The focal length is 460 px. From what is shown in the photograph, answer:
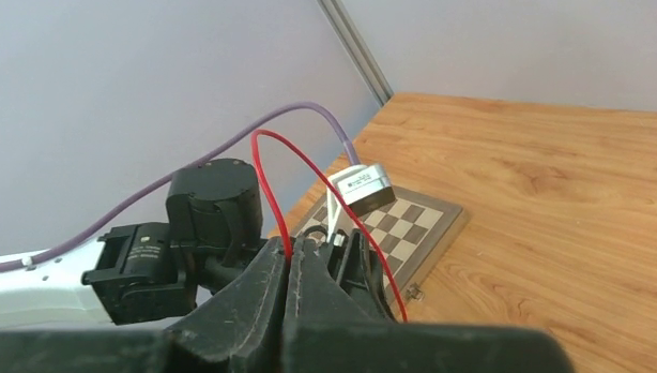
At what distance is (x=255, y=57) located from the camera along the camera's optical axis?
0.880 metres

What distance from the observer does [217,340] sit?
69mm

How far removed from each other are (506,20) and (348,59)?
378 mm

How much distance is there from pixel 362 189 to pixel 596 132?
47.1 centimetres

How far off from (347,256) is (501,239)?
37.3 centimetres

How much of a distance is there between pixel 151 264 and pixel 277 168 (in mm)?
597

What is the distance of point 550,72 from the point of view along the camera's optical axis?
2.339ft

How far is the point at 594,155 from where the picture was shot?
647 mm

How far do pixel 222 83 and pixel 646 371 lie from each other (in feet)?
2.440

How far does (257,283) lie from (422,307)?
55.9 cm

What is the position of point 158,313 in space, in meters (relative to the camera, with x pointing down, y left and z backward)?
(0.104, 0.139, -0.368)

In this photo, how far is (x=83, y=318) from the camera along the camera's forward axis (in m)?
0.373

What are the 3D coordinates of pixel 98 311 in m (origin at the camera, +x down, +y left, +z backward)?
(0.104, 0.191, -0.369)

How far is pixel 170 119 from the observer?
0.812 m

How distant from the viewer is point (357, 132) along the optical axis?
1.052 m

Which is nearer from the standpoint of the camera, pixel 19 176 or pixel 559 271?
pixel 559 271

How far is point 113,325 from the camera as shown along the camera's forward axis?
37.6 cm

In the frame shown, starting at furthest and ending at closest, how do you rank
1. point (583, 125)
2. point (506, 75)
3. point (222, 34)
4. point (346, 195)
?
point (222, 34)
point (506, 75)
point (583, 125)
point (346, 195)

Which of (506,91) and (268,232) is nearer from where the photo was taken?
(506,91)

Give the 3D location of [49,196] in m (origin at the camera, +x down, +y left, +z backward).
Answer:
(0.017, 0.458, -0.726)

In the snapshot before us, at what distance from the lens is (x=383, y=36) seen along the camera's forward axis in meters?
0.927

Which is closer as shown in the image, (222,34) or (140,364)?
(140,364)

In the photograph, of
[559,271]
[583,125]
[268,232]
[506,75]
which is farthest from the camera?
[268,232]
